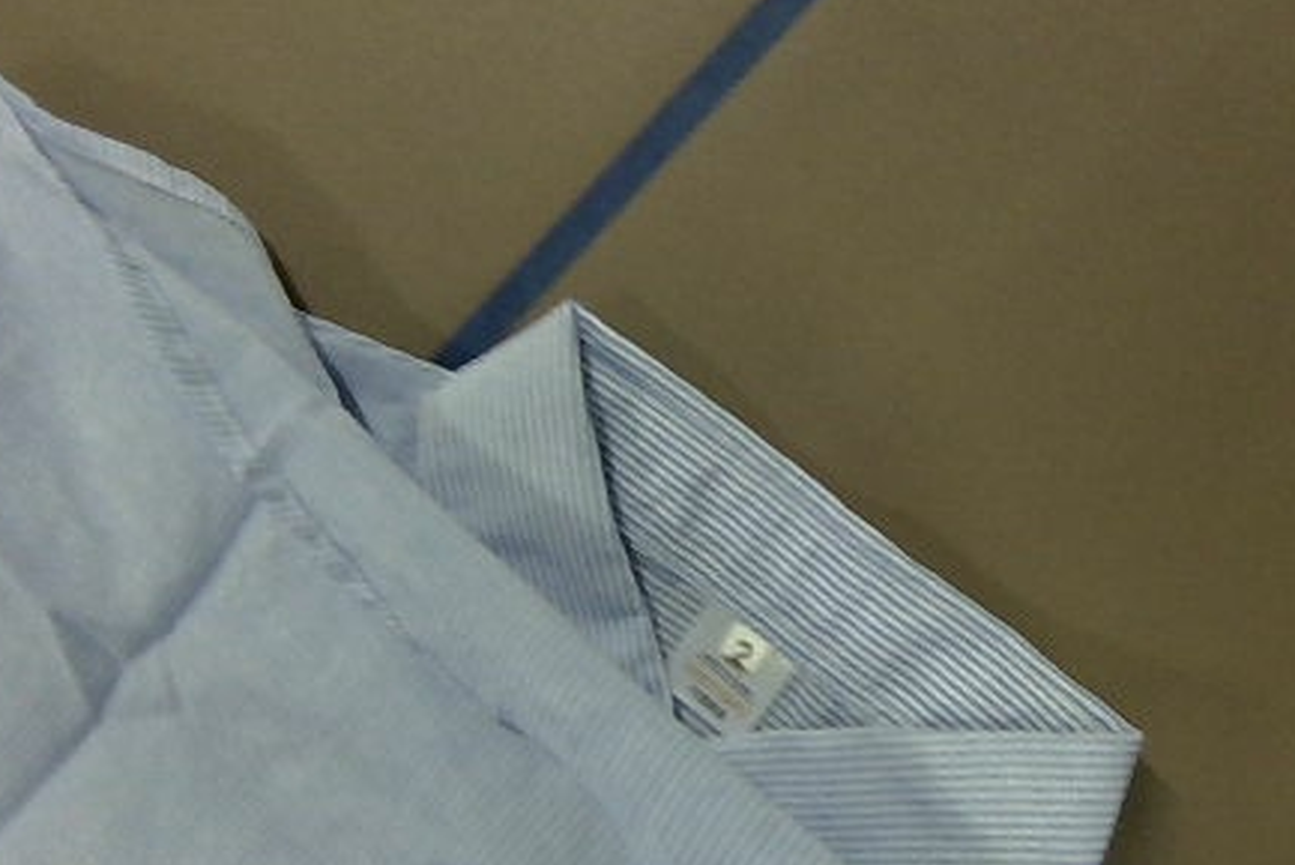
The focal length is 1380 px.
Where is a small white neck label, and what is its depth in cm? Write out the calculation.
Location: (728, 671)
Edge pixels: (684, 639), (767, 708)
Span in pixels = sqrt((767 - 684)^2 + (708 - 639)^2) = 108 px
Actual span ≈ 2.5 cm
Depth = focal length * actual span / span in pixels = 1380 * 2.5 / 108 = 31.9 cm
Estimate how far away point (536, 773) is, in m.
0.323
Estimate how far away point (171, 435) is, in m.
0.342
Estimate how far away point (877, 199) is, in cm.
32.1
